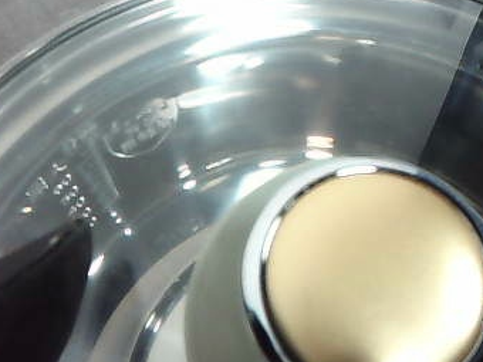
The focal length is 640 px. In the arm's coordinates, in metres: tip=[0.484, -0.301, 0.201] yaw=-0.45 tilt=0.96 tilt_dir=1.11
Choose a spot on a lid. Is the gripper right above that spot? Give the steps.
Lid: pixel (210, 83)
Going straight down, the gripper lands at: (308, 236)
Error right in the picture ≈ -0.032 m
Error up in the picture ≈ 0.076 m
Picture right, in the arm's axes = (cos(yaw), sin(yaw)) = (cos(-0.45), sin(-0.45)) = (0.900, -0.435)
Picture up, in the arm's axes = (-sin(yaw), cos(yaw)) = (0.435, 0.900)
Move = error right * picture right + error up * picture up = -0.032 * (0.900, -0.435) + 0.076 * (0.435, 0.900) = (0.004, 0.082) m
New position = tip + move = (0.484, -0.301) + (0.004, 0.082) = (0.488, -0.219) m
Length of the move = sqrt(0.004^2 + 0.082^2) = 0.082 m
Lined up (within 0.02 m)? 0.082 >= 0.02, so no
